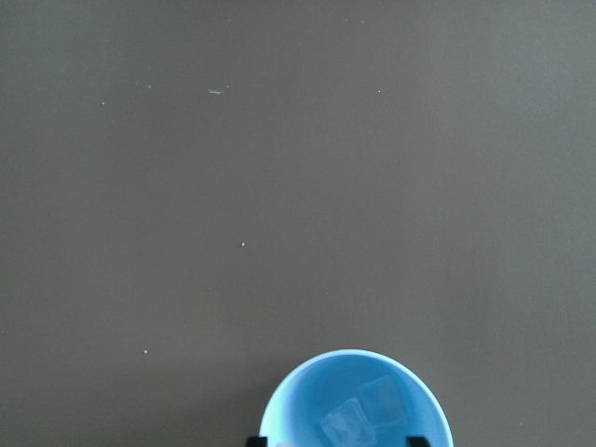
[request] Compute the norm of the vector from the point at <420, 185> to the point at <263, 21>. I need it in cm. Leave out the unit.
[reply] 16.5
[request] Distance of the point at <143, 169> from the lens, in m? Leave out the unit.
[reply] 0.306
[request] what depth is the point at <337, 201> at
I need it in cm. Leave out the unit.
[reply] 27.7
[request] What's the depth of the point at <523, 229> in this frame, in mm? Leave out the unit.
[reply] 253
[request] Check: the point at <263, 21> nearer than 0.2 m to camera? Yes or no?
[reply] no
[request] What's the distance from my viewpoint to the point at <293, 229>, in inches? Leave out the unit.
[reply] 11.0
